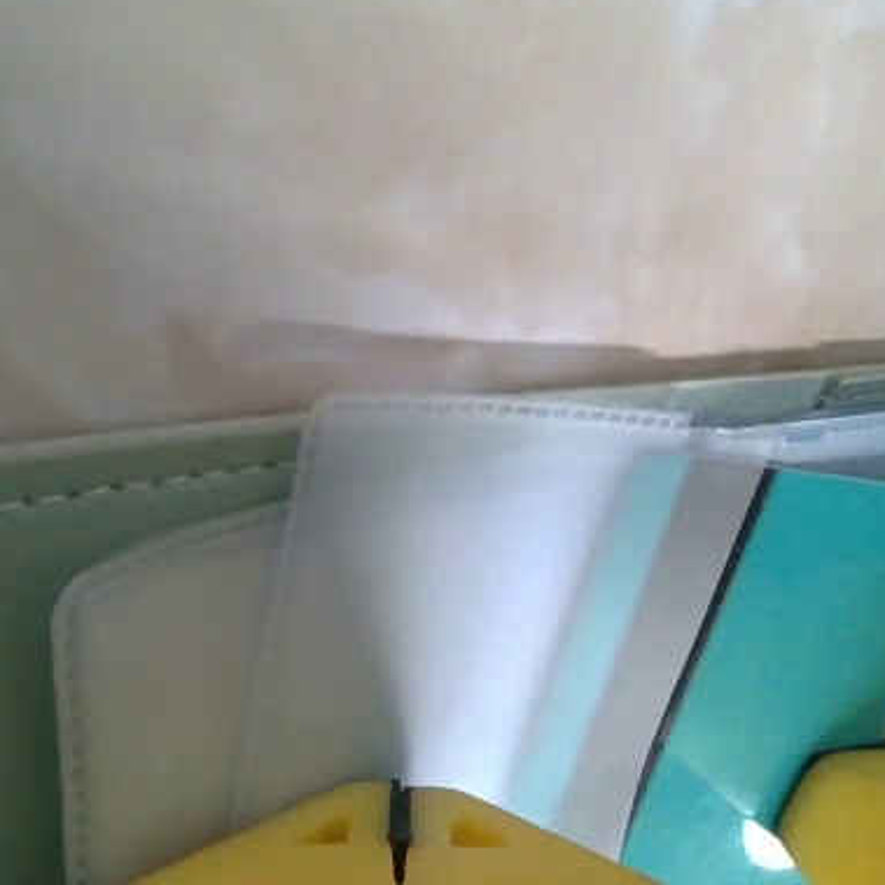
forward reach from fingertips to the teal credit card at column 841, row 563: 2.7 centimeters
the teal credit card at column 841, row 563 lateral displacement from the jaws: 5.3 centimeters right
